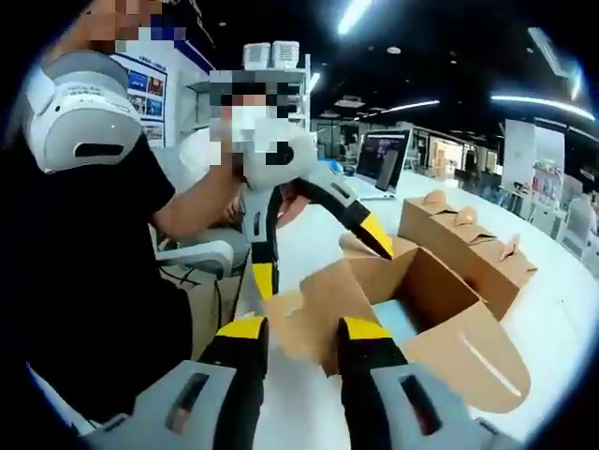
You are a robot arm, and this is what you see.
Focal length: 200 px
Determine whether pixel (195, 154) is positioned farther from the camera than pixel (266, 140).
Yes
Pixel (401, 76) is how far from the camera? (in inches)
104.3 inches
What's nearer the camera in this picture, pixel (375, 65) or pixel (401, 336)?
Pixel (401, 336)
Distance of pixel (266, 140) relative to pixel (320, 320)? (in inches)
6.0 inches
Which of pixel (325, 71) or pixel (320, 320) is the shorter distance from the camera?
Pixel (320, 320)
